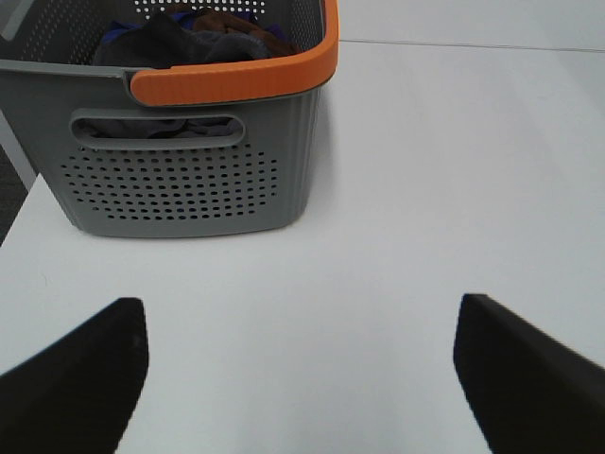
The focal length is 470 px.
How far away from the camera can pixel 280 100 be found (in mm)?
317

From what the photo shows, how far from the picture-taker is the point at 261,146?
0.35 metres

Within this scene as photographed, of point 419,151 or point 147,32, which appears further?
point 419,151

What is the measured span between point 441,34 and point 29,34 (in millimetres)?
544

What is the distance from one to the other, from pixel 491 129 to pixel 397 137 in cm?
11.5

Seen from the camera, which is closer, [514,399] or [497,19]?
[514,399]

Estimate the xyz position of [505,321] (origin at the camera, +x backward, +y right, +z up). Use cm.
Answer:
(-10.1, 4.4, -2.5)

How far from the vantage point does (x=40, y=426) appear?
0.240 ft

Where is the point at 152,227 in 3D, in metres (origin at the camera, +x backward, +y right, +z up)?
(-0.410, -0.130, -0.019)

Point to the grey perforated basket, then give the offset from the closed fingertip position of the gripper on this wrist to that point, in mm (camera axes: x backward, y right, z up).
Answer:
(181, 189), offset (-252, -96, 45)

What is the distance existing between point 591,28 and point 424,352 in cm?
63.5

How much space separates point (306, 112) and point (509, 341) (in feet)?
0.87

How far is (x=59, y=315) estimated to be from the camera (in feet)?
1.24

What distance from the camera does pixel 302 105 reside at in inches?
12.99

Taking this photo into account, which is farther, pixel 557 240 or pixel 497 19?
pixel 497 19

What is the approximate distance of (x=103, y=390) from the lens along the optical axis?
0.10 m

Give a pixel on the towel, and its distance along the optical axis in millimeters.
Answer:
(162, 43), 468 millimeters

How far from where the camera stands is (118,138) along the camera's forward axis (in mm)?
331

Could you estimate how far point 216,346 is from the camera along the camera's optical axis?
36.5cm
